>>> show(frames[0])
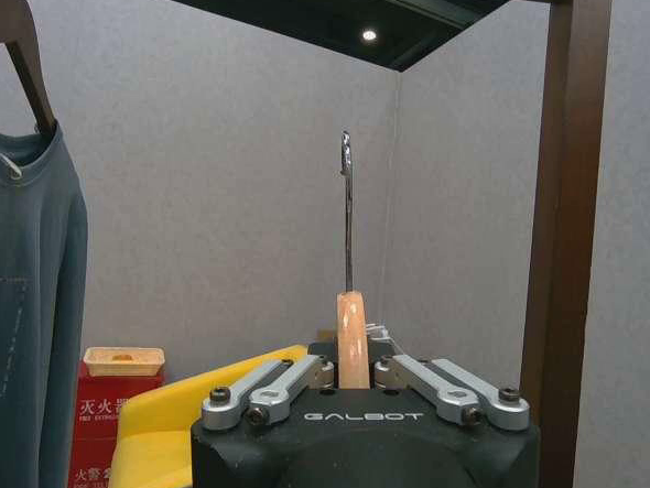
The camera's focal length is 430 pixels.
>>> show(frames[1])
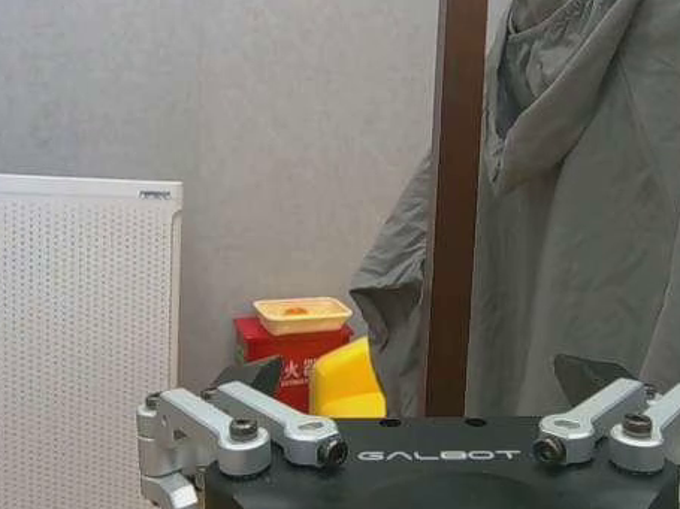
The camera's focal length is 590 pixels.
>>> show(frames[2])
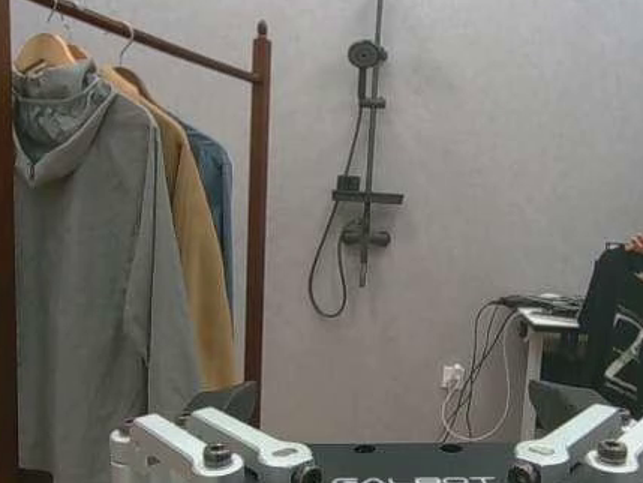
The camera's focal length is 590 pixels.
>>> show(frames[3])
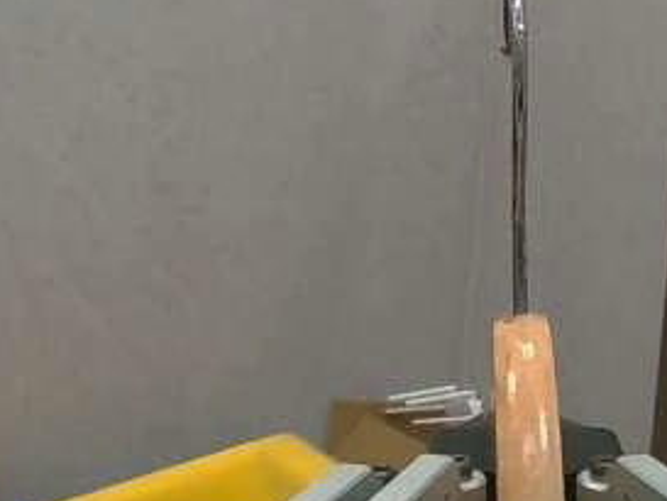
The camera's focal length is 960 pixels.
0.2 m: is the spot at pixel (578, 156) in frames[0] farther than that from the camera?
Yes.
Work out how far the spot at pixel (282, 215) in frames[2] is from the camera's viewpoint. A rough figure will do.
Approx. 2.4 m.
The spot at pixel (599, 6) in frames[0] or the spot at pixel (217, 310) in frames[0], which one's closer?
The spot at pixel (599, 6) in frames[0].
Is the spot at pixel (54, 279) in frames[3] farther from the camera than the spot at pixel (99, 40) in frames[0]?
Yes.
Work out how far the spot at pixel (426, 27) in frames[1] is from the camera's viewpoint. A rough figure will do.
Approx. 2.0 m.
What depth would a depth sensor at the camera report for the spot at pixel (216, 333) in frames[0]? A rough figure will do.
Approx. 1.6 m.
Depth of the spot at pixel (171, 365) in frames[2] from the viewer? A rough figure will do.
Approx. 0.9 m.
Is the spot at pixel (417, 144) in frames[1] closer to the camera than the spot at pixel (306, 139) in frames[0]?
No.
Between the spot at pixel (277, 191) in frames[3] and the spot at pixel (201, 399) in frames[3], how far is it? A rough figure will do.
Approx. 0.4 m.
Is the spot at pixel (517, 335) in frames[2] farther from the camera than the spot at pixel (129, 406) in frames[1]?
Yes.
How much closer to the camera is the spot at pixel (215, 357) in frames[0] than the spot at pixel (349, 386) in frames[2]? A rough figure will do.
0.8 m.
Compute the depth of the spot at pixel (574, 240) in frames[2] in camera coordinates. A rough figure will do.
Approx. 2.3 m.
